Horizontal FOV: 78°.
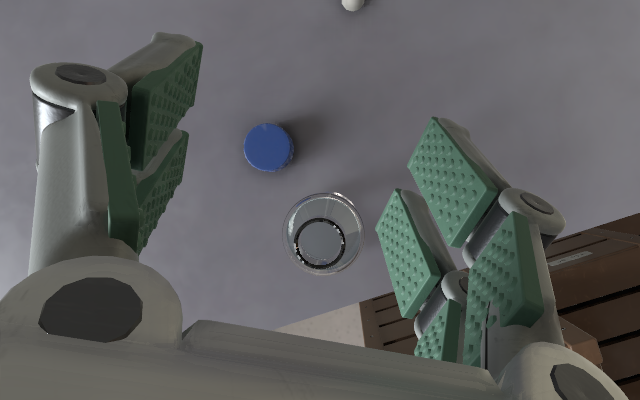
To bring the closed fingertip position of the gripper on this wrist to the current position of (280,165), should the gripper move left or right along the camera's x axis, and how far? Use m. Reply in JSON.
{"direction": "left", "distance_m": 0.033}

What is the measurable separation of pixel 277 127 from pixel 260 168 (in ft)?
0.144

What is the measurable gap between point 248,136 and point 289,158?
1.81 inches

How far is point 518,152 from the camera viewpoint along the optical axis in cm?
40.3

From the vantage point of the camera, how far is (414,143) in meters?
0.408

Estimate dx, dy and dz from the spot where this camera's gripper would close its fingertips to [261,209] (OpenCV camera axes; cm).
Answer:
(-5.6, 2.1, 29.2)

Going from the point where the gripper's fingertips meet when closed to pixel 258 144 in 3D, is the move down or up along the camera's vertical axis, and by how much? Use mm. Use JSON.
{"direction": "up", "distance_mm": 44}

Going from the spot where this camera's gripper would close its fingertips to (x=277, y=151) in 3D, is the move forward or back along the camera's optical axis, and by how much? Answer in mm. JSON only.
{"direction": "forward", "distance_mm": 262}

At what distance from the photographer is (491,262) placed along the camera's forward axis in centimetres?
8.7

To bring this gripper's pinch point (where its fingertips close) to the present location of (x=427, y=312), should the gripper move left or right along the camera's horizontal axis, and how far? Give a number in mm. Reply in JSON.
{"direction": "right", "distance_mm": 37}

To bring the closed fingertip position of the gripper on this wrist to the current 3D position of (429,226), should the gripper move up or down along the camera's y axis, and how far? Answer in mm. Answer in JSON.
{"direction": "down", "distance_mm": 20}

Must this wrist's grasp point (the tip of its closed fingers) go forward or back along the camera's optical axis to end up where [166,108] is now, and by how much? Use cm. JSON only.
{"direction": "back", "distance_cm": 3.5}

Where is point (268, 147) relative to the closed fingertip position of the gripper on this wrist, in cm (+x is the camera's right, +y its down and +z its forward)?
(-4.5, -4.1, 26.3)

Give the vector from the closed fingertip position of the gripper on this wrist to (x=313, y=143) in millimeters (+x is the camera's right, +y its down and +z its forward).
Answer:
(-1, -48, 286)

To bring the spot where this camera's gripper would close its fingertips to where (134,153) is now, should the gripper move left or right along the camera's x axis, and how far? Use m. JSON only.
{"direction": "left", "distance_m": 0.035}

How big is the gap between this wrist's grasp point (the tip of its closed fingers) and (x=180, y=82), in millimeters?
45

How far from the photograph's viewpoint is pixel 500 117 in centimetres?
40.2

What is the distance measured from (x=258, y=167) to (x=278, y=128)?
0.142 ft

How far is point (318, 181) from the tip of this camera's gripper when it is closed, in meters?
0.287

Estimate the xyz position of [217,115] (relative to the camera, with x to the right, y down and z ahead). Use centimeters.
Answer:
(-10.9, -9.0, 41.9)
